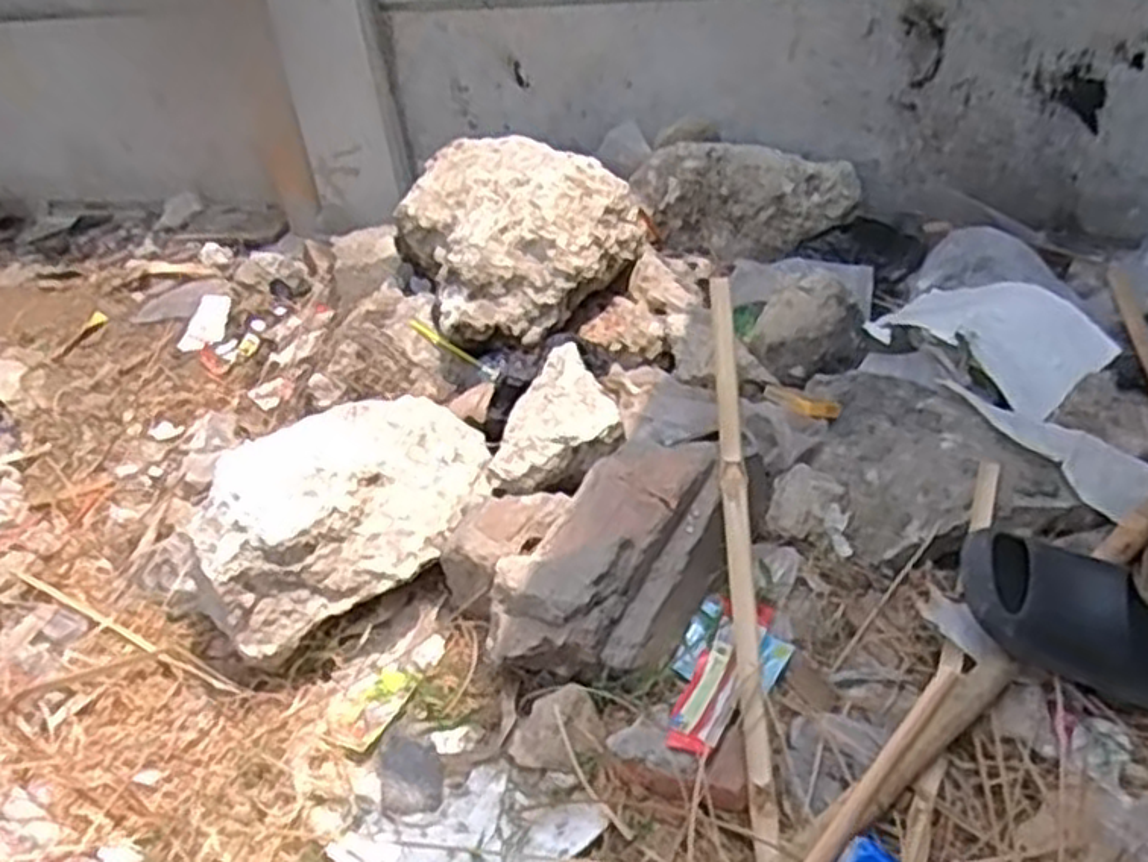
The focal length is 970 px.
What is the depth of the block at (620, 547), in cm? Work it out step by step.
Endpoints: (632, 441), (634, 677)
Physical span ≈ 25.7 cm
Span in pixels = √((634 − 632)² + (677 − 441)²) = 236 px
Distance from the camera = focal length × physical span / span in pixels = 970 × 25.7 / 236 = 105.6 cm
